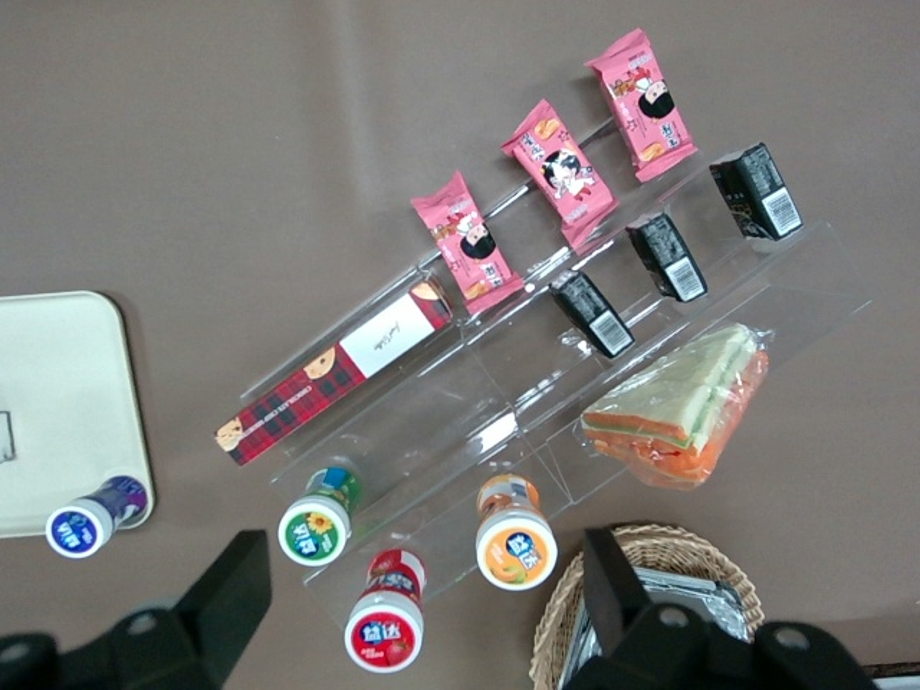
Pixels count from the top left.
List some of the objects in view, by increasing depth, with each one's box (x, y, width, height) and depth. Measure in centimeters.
1. wrapped sandwich: [582, 323, 186, 166]; 34.7 cm
2. black small box: [709, 142, 93, 98]; 42.5 cm
3. black small box: [627, 213, 80, 89]; 43.2 cm
4. black small box: [549, 270, 85, 88]; 44.0 cm
5. red plaid cookie box: [214, 279, 237, 187]; 47.4 cm
6. pink snack packet: [502, 101, 116, 146]; 49.3 cm
7. pink snack packet: [585, 29, 112, 154]; 49.4 cm
8. pink snack packet: [411, 171, 112, 144]; 50.7 cm
9. wicker basket: [530, 525, 235, 165]; 57.8 cm
10. clear plastic tray: [243, 154, 625, 471]; 59.7 cm
11. white plastic tray: [0, 292, 154, 246]; 59.8 cm

